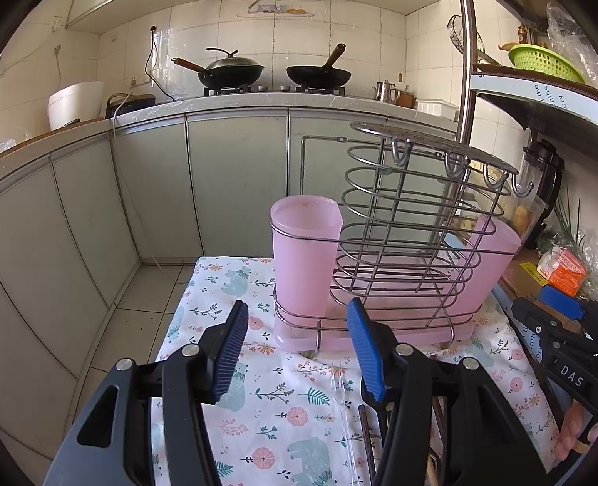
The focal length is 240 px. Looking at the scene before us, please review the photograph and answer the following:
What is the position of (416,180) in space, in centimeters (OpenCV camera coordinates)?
(53.9, -28.9, 96.6)

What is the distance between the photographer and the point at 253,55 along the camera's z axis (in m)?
1.04

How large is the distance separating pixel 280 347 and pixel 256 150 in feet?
2.54

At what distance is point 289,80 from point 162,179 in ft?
2.99

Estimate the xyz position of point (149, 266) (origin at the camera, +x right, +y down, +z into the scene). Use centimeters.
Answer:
(-79.1, 12.3, 107.3)

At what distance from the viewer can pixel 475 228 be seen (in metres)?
0.21

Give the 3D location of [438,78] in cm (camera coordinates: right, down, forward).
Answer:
(73.2, -86.4, 85.4)

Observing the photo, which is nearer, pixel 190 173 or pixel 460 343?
pixel 460 343

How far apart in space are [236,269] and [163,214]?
77.6 cm

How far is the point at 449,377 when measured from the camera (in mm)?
61

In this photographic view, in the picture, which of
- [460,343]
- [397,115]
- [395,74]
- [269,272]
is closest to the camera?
[460,343]

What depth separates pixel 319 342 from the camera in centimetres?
23.8

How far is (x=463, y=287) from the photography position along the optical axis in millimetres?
219

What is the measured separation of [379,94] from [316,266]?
123.0 centimetres

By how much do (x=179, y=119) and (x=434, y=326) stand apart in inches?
38.58

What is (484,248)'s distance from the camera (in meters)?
0.19

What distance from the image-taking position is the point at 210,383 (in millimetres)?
65

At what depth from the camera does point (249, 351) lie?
0.833 feet

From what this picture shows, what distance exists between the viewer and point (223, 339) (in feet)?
0.28

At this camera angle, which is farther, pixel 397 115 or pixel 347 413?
pixel 397 115

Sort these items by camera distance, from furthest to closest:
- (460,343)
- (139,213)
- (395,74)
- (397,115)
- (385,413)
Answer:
(395,74) → (139,213) → (397,115) → (460,343) → (385,413)

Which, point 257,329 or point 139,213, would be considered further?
point 139,213

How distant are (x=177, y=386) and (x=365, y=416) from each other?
0.699ft
